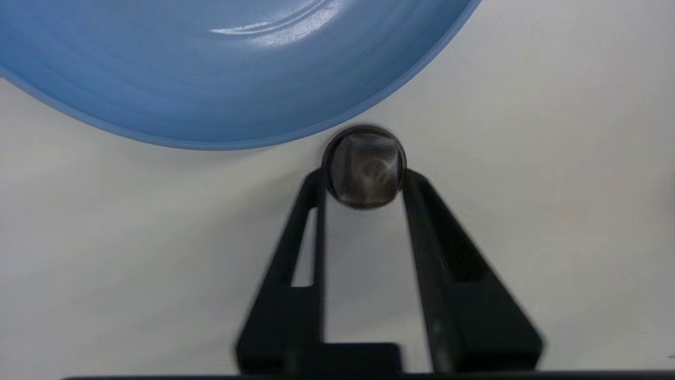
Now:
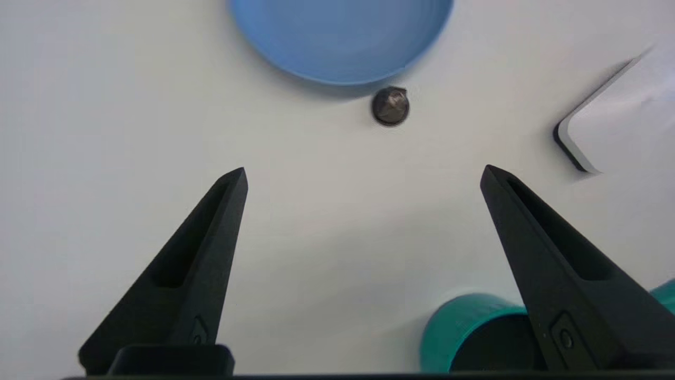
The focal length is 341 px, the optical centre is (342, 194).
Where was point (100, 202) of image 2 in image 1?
out of view
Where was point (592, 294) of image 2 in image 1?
on the gripper
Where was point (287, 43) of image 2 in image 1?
[94, 22]
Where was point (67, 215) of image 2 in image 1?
out of view
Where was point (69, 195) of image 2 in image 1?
out of view
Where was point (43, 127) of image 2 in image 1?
out of view
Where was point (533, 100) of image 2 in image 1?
out of view
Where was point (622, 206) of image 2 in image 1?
out of view
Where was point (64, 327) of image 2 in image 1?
out of view
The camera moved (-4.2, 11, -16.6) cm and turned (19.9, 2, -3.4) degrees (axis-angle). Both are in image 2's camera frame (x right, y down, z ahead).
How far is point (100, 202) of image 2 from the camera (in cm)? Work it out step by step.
In image 1: out of view, so can't triangulate
Depth ≈ 28.8 cm
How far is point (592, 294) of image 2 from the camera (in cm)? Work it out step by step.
In image 1: it moves with the camera, so can't triangulate
Depth ≈ 7.2 cm
